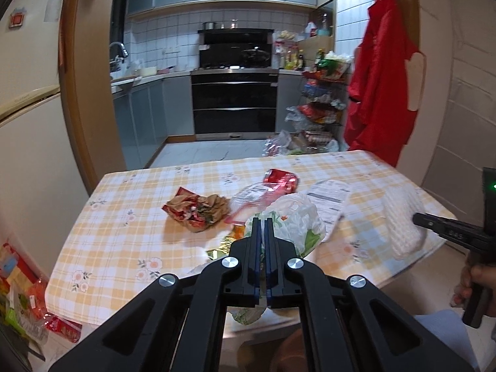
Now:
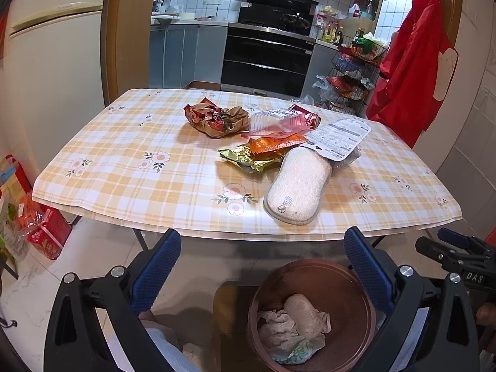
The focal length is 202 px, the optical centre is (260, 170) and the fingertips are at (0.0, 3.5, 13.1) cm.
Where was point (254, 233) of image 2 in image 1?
[258, 327]
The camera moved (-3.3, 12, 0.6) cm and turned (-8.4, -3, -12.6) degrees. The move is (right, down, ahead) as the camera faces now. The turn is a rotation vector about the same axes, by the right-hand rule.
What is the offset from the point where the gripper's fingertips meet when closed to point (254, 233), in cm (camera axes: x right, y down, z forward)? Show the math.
In image 1: (258, 327)
Lens distortion: too large to triangulate
Depth ~ 29.1 cm
Right of the camera ~ -0.9 cm
Down from the camera ~ 9.4 cm
From the fingertips = (right, down, depth) - fingertips = (-0.9, 9.4, 29.1) - (0.0, 3.5, 13.1) = (-0.9, 5.9, 16.0) cm
If I closed now, would that point be between the fingertips? no
